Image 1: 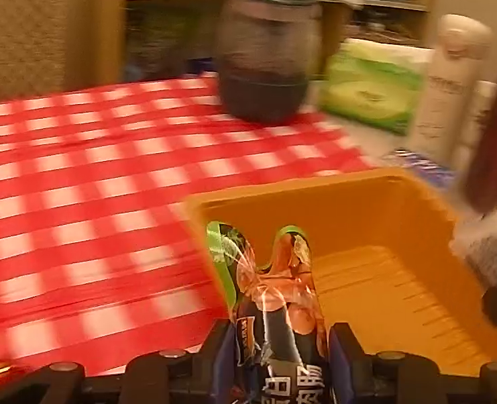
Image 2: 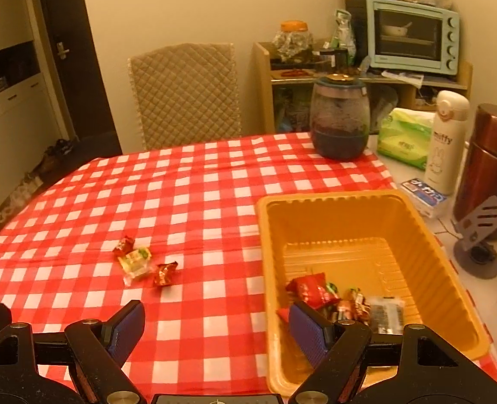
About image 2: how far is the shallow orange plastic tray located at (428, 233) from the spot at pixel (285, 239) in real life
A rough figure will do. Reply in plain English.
I get 20 centimeters.

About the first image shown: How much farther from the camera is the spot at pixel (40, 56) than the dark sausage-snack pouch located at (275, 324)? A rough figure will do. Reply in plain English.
96 centimeters, approximately.

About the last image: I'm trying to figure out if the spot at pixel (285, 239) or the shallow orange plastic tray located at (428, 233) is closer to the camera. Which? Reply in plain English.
The shallow orange plastic tray located at (428, 233) is closer to the camera.

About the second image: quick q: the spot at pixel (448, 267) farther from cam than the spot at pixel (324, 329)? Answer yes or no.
Yes.

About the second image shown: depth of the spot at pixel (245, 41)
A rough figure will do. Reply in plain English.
Roughly 133 centimeters.

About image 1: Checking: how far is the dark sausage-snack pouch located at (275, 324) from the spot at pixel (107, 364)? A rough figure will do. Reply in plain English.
Looks like 21 centimeters.

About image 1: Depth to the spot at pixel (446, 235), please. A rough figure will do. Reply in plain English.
Around 39 centimeters.

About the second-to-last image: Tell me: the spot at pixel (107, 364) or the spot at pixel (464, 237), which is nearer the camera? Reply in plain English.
Closer: the spot at pixel (464, 237)

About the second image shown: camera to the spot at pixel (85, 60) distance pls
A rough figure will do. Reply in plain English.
Looks like 267 centimeters.

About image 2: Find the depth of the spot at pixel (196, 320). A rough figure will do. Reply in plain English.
35 centimeters.

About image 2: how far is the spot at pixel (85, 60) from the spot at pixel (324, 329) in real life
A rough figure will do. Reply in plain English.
Around 336 centimeters, point to point.

